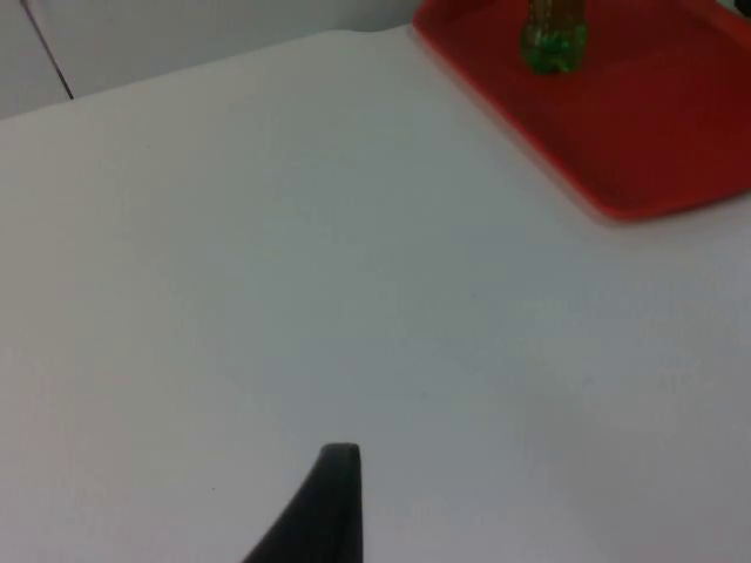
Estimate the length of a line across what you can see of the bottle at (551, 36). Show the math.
Real span ≈ 5.6 cm
Edges: (521, 36), (586, 36)
Span in pixels = 586 - 521 = 65 px
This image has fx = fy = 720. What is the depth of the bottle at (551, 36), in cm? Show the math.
Distance = focal length × real span / span in pixels = 720 × 5.6 / 65 = 62.0 cm
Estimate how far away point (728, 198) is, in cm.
53.7
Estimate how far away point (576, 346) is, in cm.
46.6
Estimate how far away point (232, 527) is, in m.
0.408
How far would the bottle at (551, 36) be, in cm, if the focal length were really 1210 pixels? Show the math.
Distance = focal length × real span / span in pixels = 1210 × 5.6 / 65 = 104.2 cm
